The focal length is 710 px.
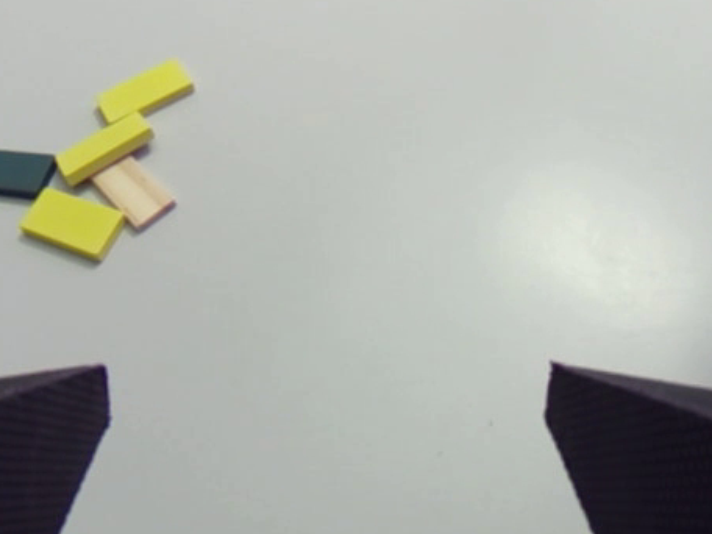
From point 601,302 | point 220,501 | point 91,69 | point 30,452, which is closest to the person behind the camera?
point 30,452

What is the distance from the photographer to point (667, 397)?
0.264ft

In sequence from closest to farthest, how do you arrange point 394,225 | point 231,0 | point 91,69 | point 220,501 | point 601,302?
point 220,501 → point 601,302 → point 394,225 → point 91,69 → point 231,0

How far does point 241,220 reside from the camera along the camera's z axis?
26.6 cm

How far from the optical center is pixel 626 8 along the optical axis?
0.322m

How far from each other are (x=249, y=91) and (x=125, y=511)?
184 millimetres

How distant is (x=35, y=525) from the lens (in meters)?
0.083

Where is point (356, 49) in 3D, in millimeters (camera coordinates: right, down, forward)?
(1, -99, 313)

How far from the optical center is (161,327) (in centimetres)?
24.3

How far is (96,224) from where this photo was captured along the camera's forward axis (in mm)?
262

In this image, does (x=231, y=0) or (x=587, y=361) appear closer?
(x=587, y=361)

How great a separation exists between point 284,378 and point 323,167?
0.292 feet

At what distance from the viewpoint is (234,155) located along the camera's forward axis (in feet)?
0.928

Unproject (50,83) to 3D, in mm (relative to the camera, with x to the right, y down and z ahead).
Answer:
(-149, -88, 316)

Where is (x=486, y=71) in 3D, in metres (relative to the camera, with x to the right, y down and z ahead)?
(0.058, -0.086, 0.302)

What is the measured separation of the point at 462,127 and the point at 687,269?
10.7cm

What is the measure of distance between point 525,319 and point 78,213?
0.569 ft

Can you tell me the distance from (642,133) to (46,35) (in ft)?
0.979

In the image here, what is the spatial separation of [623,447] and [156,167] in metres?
0.235

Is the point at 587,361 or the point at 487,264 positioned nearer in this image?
the point at 587,361

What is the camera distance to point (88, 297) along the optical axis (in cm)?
25.1

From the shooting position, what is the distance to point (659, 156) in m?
0.271

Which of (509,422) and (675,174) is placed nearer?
(509,422)
